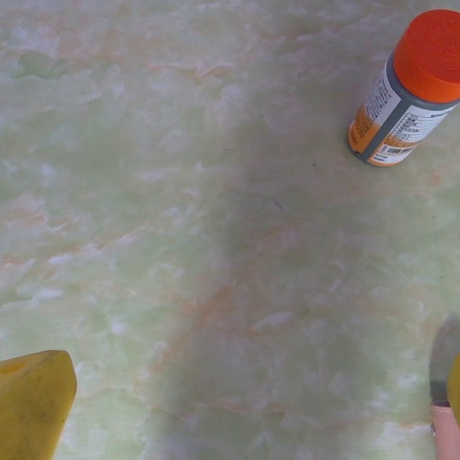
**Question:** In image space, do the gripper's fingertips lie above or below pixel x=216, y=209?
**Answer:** Below.

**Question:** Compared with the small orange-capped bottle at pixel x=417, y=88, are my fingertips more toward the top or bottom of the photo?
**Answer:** Bottom.

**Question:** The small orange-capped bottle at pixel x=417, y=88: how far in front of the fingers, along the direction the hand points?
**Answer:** 16.1 cm.

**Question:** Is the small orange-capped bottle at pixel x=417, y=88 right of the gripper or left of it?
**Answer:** Right.

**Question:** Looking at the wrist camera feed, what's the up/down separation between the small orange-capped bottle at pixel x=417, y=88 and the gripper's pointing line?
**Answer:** 3.8 cm up.

